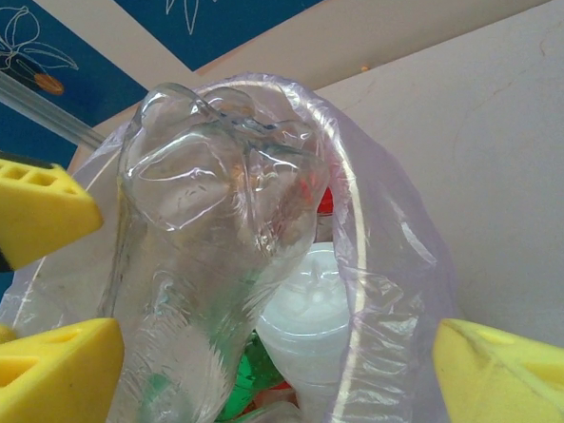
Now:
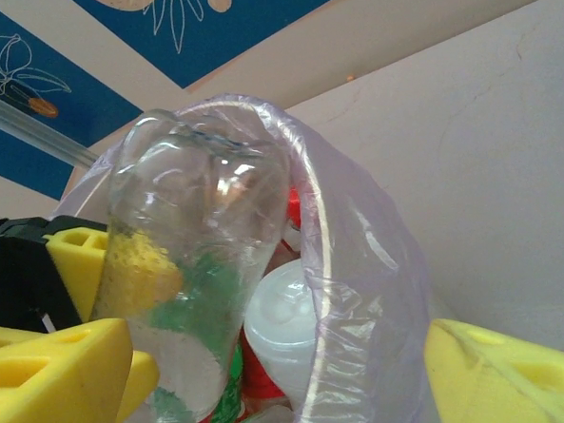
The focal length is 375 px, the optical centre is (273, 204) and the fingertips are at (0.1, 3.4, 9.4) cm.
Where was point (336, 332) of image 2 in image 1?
[373, 327]
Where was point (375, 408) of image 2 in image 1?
[413, 410]
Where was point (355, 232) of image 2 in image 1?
[390, 222]
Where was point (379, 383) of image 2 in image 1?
[419, 384]
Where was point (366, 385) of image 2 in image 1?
[406, 385]
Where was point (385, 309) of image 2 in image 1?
[426, 305]
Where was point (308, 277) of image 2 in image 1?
[343, 267]
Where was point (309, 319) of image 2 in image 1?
[325, 309]
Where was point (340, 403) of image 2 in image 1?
[376, 403]
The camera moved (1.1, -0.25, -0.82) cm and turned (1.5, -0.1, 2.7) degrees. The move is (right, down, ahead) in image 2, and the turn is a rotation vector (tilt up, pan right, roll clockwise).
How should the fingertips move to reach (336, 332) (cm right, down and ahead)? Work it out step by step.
Same point in image 1: (373, 327)
Lens distortion: small
With the camera's turn undone = (373, 327) rotated by (-1.5, 0.1, -2.7) degrees = (381, 333)
Disparity in x = 381 - 336 = 45 px
Pixels from centre = 381 - 273 = 108 px
Depth = (focal length * move right - pixels from centre * move ahead) / disparity = (375 * 1.1 - 108 * (-0.82)) / 45 = (412.5 - (-88.56)) / 45 = 501.06 / 45 = 11.1 cm
Right of the camera = (x - centre x) * depth / focal length = (336 - 273) * 11.1 / 375 = 1.9 cm
Down from the camera = (y - centre y) * depth / focal length = (332 - 204) * 11.1 / 375 = 3.8 cm
Offset = (right, down, depth) - fingertips = (1.9, 3.8, 11.1) - (0.1, 3.4, 9.4) = (1.8, 0.4, 1.7) cm
If I closed now, would that point be between the fingertips? maybe
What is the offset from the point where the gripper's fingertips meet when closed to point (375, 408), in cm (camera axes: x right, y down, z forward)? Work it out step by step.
Same point in image 1: (413, 410)
Lens distortion: small
With the camera's turn undone = (413, 410) rotated by (-1.5, 0.1, -2.7) degrees = (426, 416)
Disparity in x = 426 - 375 = 51 px
Pixels from centre = 426 - 273 = 153 px
Depth = (focal length * move right - pixels from centre * move ahead) / disparity = (375 * 1.1 - 153 * (-0.82)) / 51 = (412.5 - (-125.46)) / 51 = 537.96 / 51 = 10.5 cm
Right of the camera = (x - centre x) * depth / focal length = (375 - 273) * 10.5 / 375 = 2.9 cm
Down from the camera = (y - centre y) * depth / focal length = (408 - 204) * 10.5 / 375 = 5.7 cm
Offset = (right, down, depth) - fingertips = (2.9, 5.7, 10.5) - (0.1, 3.4, 9.4) = (2.8, 2.3, 1.1) cm
If I closed now, would that point be between the fingertips? no
